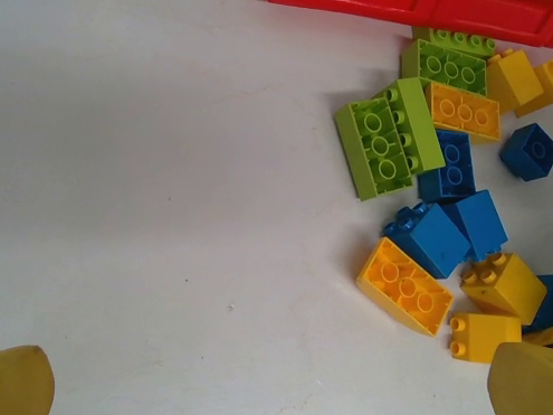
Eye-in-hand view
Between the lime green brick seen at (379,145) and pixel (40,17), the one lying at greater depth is the lime green brick seen at (379,145).
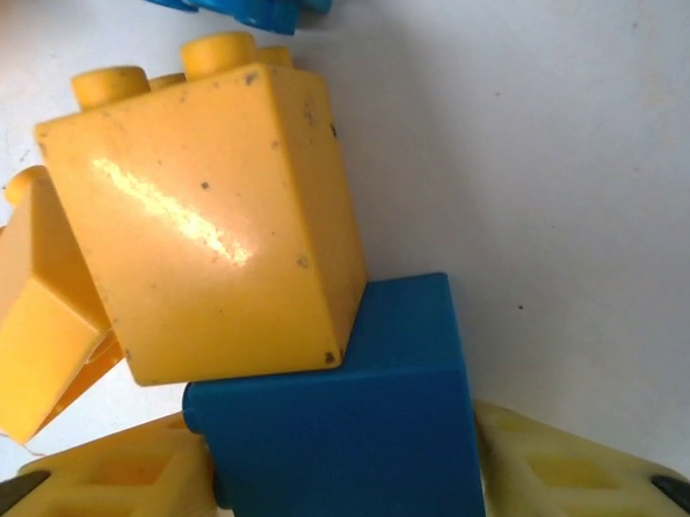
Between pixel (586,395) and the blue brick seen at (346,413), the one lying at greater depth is pixel (586,395).
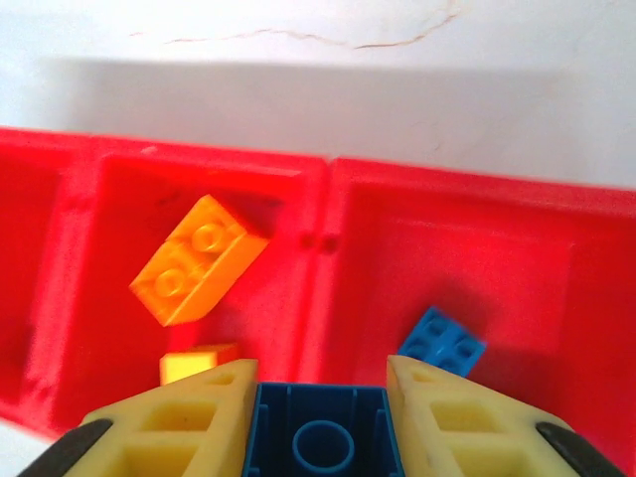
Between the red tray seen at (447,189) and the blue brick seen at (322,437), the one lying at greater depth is the red tray.
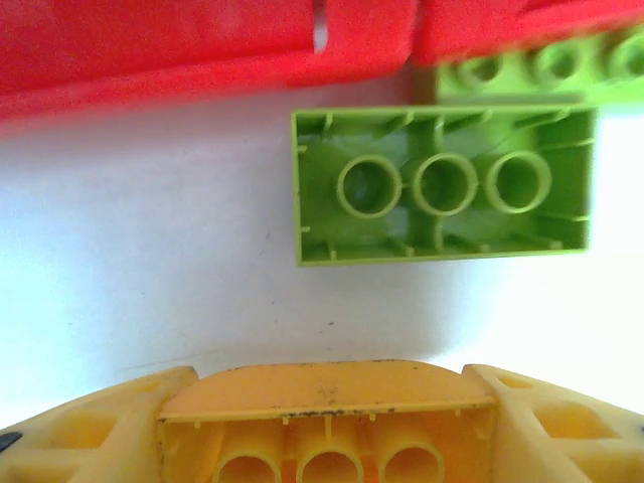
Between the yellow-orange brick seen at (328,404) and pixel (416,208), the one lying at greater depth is pixel (416,208).
